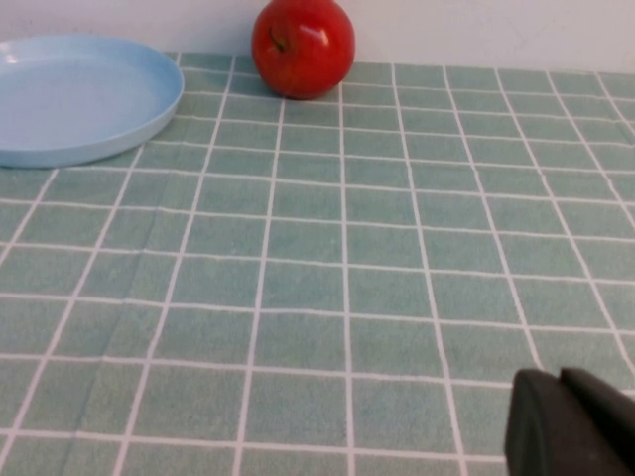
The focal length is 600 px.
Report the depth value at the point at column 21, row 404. about 26.1 centimetres
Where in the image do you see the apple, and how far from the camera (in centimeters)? column 303, row 48, 42.6 centimetres
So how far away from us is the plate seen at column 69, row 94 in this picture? about 43.9 centimetres
